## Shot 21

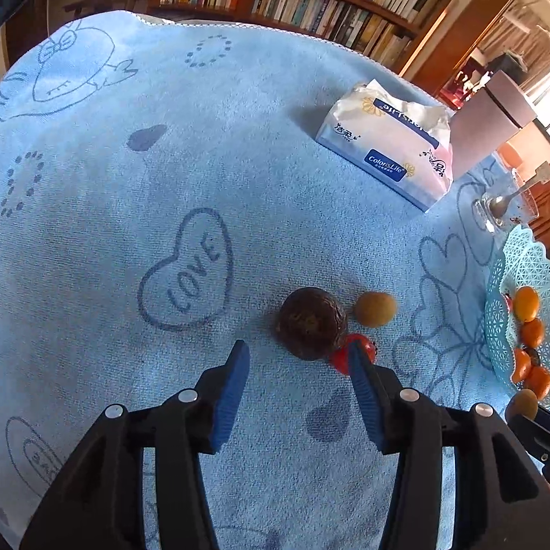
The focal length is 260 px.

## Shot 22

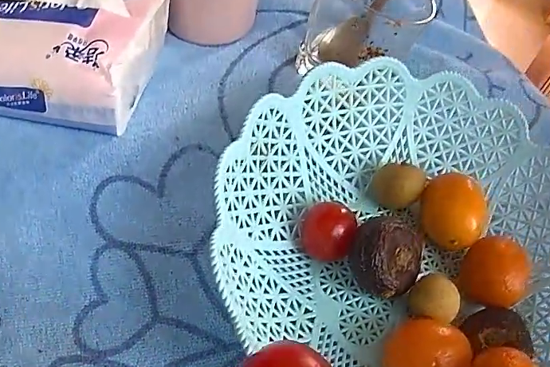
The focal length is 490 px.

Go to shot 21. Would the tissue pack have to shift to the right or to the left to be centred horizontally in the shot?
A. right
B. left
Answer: B
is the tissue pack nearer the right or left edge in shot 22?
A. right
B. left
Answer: B
